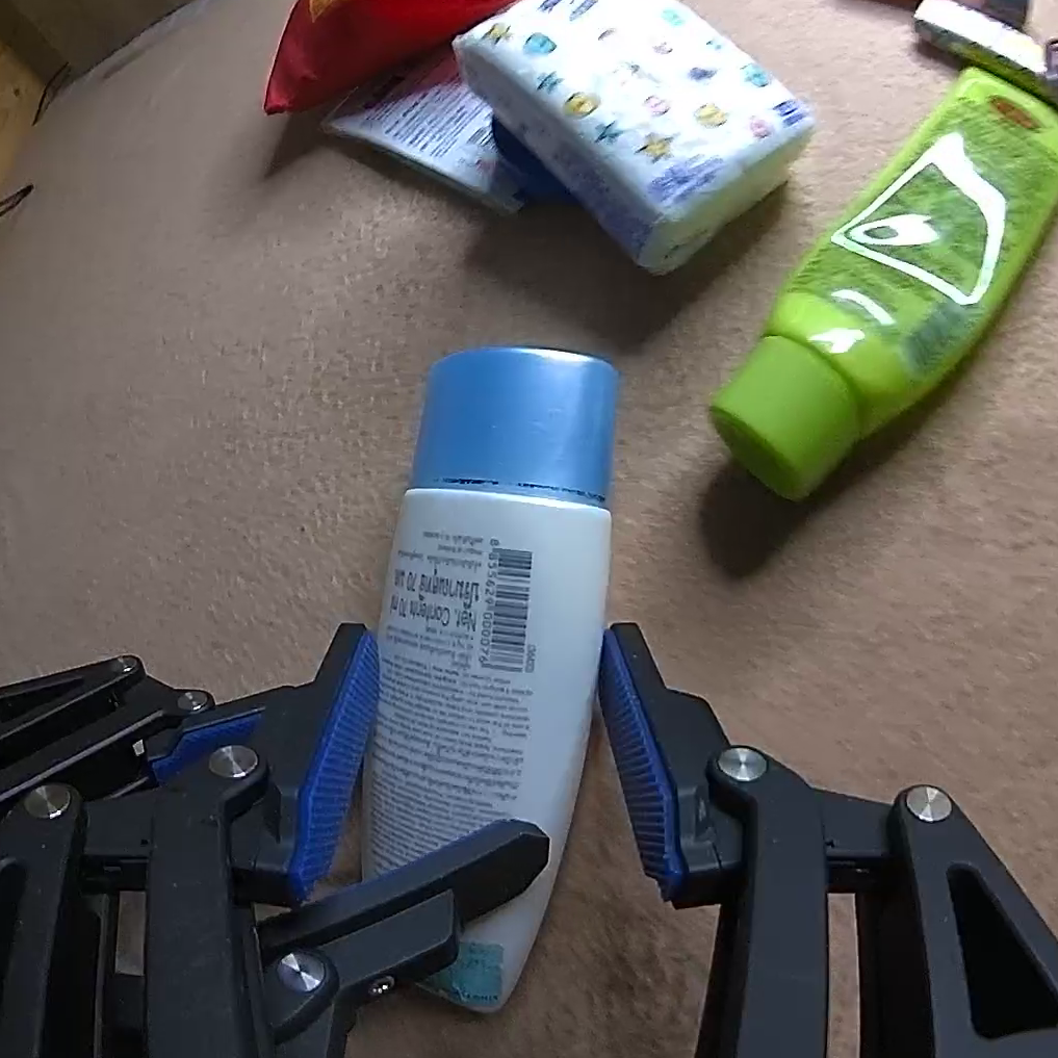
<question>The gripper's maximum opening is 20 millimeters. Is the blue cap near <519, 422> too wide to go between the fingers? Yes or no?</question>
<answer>Yes</answer>
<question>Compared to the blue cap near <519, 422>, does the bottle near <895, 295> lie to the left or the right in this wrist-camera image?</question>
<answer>Right</answer>
